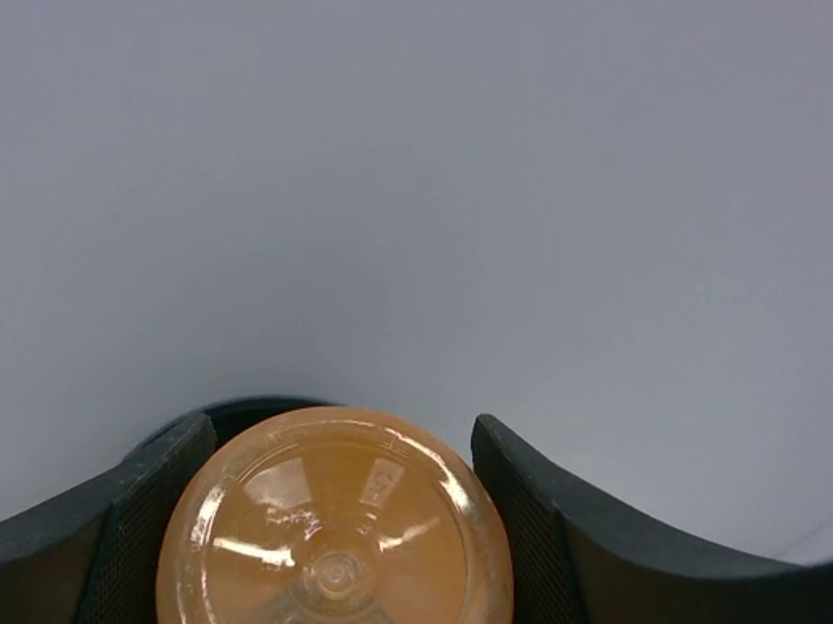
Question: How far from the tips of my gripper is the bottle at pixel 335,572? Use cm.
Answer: 5.0 centimeters

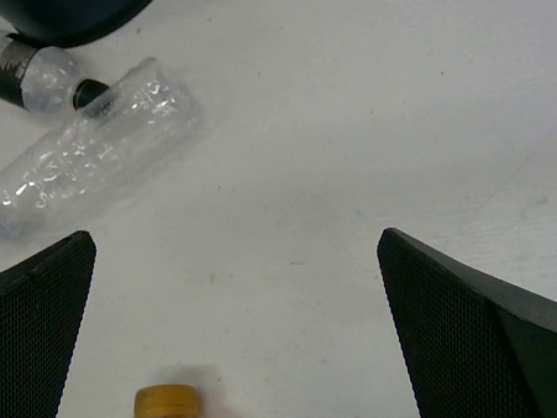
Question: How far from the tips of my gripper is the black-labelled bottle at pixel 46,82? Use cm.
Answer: 30.9 centimeters

